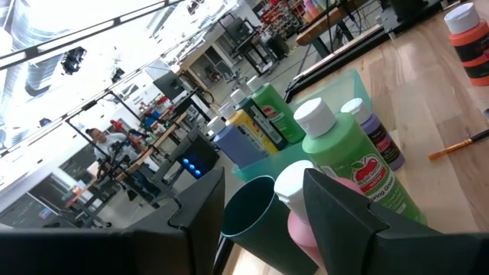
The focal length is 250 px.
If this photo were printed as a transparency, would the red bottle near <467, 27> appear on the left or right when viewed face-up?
Right
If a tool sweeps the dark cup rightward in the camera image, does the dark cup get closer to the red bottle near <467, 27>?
Yes
